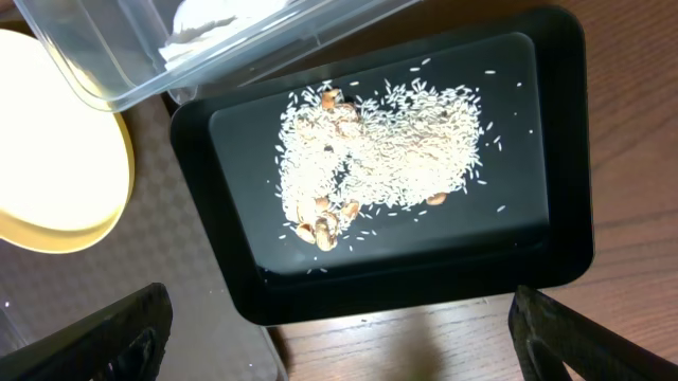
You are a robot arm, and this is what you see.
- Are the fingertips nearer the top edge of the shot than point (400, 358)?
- Yes
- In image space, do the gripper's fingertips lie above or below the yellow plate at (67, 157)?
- Below
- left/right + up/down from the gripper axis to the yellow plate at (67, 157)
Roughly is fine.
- 24cm left / 3cm down
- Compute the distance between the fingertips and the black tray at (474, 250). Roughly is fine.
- About 22cm
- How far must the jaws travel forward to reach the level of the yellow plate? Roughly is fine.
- About 21cm
